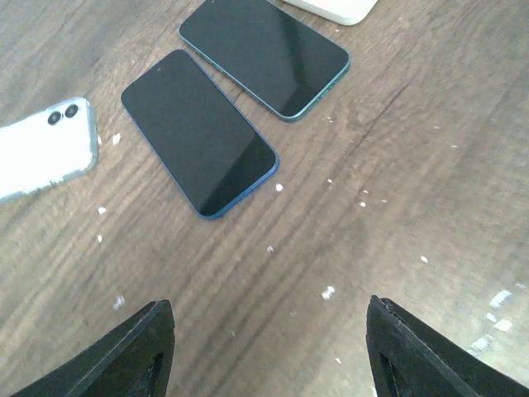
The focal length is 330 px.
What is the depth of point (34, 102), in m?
0.314
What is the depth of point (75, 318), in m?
0.235
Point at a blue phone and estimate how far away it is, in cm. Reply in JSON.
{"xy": [279, 59], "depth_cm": 25.3}
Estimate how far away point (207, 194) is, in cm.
23.3
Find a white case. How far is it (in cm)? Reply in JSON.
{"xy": [43, 155], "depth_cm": 27.6}
